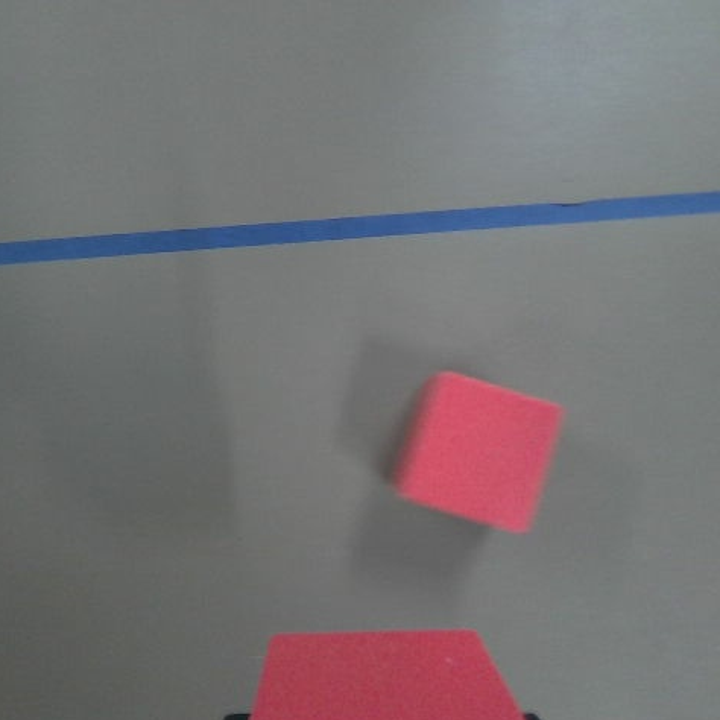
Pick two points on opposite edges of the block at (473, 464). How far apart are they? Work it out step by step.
Physical span ~ 5.3 cm
Edges: (458, 516), (497, 386)
Apparent span = sqrt((497 - 458)**2 + (516 - 386)**2) = 136 px
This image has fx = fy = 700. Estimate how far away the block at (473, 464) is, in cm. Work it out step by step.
Distance from the camera = focal length * physical span / apparent span = 700 * 5.3 / 136 = 27.3 cm
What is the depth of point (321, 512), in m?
0.313
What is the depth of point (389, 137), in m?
0.326
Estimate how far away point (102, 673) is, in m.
0.307
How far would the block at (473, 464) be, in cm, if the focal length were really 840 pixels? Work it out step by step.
Distance from the camera = focal length * physical span / apparent span = 840 * 5.3 / 136 = 32.7 cm
